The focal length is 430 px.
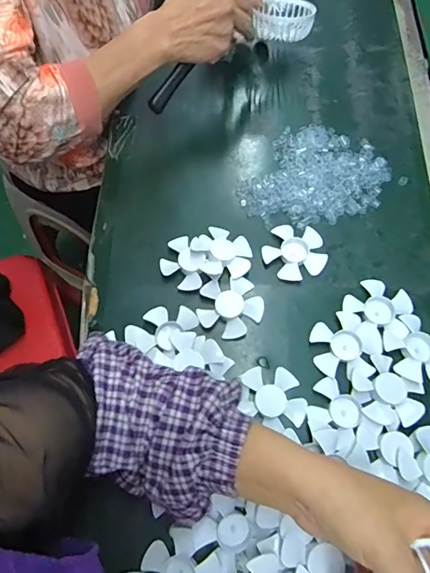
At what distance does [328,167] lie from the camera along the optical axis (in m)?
0.547

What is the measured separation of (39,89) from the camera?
0.462 m

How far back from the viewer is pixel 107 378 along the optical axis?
1.130ft

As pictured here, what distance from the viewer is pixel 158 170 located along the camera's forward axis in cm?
57.7

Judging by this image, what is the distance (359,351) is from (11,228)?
1421 millimetres

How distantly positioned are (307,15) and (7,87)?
406mm

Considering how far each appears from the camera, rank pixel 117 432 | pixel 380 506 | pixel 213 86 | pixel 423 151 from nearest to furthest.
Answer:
pixel 380 506 → pixel 117 432 → pixel 423 151 → pixel 213 86

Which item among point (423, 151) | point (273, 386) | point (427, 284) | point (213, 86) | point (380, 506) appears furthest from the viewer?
point (213, 86)

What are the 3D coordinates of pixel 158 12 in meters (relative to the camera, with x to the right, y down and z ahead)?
(-0.065, -0.314, 0.497)

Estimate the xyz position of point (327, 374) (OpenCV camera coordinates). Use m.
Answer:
(0.115, 0.090, 0.444)

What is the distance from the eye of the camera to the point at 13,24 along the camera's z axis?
0.440 metres

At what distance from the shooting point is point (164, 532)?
391 millimetres

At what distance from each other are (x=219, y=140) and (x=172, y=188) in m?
0.103

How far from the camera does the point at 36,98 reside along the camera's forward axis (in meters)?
0.461

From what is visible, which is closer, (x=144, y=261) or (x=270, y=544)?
(x=270, y=544)

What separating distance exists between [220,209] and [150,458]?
1.027 ft

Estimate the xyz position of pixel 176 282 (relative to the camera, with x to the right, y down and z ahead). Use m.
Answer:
(-0.043, -0.004, 0.489)

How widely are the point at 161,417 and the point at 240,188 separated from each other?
324 mm

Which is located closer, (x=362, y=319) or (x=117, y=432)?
(x=117, y=432)

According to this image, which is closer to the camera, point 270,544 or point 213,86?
point 270,544

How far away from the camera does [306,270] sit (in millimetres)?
495

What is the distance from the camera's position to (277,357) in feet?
1.494
